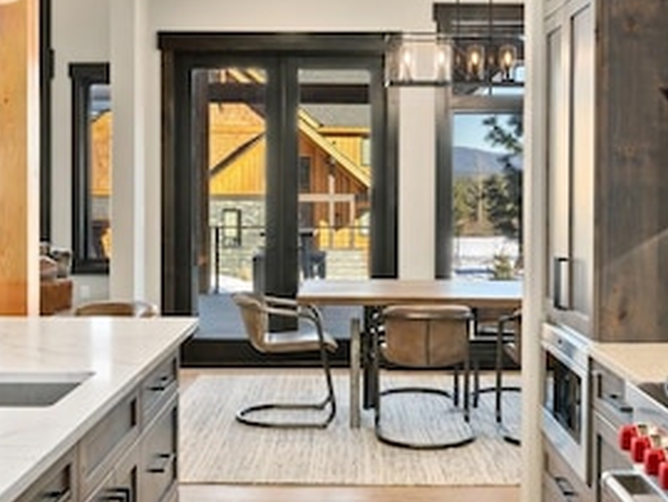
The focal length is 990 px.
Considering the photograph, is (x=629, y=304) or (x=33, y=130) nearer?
(x=629, y=304)

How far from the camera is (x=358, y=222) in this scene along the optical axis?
25.5ft

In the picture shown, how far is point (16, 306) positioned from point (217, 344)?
123 inches

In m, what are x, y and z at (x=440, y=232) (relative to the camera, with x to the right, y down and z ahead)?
(0.82, -0.15, 7.58)

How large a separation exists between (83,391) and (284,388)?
15.3 feet

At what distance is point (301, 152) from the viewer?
25.3 feet

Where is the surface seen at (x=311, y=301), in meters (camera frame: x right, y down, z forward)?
(-0.12, 0.28, 5.52)

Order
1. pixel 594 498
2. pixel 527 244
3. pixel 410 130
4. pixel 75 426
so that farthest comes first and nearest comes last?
pixel 410 130 → pixel 527 244 → pixel 594 498 → pixel 75 426

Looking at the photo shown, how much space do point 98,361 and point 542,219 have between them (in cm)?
172

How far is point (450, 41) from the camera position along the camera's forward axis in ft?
18.9

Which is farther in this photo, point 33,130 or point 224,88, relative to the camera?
point 224,88

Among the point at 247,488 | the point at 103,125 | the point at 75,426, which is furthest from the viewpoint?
the point at 103,125

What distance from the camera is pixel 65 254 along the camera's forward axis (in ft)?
29.1

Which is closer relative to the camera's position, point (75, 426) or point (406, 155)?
point (75, 426)

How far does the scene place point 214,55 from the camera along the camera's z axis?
769 centimetres

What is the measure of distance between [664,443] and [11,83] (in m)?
3.54

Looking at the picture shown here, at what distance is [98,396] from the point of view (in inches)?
85.8

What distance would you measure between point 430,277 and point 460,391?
115 centimetres

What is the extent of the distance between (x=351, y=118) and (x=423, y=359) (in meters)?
2.98

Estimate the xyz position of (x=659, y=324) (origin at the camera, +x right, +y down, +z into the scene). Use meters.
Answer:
(0.94, 0.21, 2.84)

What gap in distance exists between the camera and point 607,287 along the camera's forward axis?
9.30ft

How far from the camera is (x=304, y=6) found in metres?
7.59

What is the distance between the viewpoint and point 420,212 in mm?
7582
